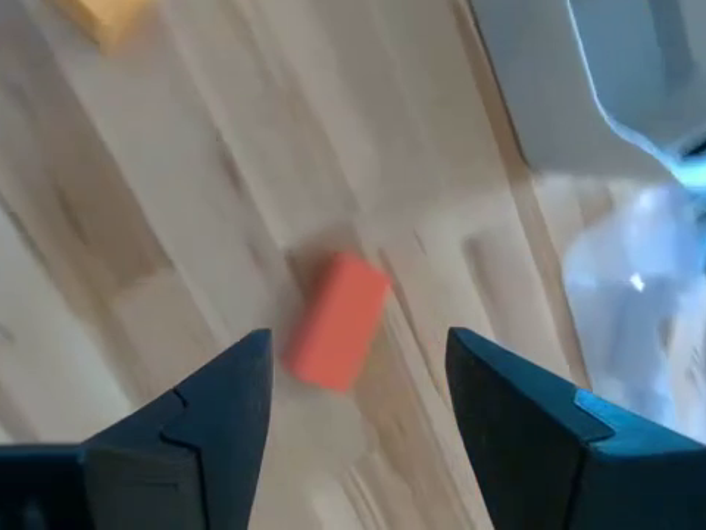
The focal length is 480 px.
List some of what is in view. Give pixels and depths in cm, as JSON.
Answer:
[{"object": "red block", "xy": [336, 320], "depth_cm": 21.9}]

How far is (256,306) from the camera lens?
8.70 inches

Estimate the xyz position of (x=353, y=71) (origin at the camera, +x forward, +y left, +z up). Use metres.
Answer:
(0.231, 0.000, 0.093)

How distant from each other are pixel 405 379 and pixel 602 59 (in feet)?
0.73

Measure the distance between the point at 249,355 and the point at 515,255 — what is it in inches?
9.25

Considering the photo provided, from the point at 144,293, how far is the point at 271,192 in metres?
0.07

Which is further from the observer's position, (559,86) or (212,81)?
(559,86)

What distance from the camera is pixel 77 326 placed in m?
0.19

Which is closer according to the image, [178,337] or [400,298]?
[178,337]

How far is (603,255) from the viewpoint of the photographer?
0.33 m

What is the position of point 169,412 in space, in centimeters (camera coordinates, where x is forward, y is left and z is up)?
(6.5, 2.6, -2.1)

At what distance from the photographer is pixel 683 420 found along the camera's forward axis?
1.239ft

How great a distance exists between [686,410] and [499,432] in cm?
38.1

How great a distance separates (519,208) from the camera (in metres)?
0.29

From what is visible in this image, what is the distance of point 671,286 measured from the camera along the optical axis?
1.074 feet

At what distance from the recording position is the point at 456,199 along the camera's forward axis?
0.27 metres

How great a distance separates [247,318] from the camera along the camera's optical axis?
21.9 centimetres

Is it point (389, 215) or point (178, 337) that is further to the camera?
point (389, 215)
